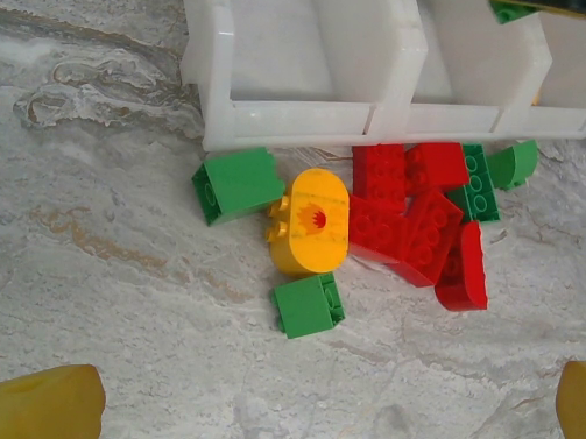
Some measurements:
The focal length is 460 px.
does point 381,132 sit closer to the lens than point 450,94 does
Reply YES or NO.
YES
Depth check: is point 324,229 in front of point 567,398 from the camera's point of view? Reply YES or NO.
NO
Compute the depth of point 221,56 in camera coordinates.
About 9 inches
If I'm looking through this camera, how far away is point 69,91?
About 10 inches
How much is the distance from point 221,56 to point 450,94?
About 9 inches
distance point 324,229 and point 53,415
About 8 inches
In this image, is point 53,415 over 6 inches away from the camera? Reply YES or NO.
NO
